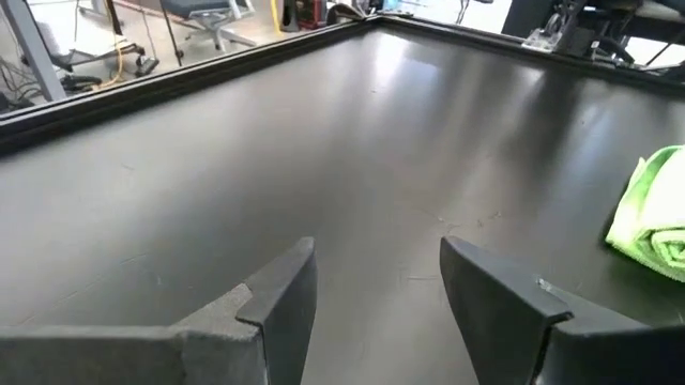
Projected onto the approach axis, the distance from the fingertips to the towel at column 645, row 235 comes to 122mm.
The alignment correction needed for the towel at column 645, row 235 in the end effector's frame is 201mm to the right and 54mm down.
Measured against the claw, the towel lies right.
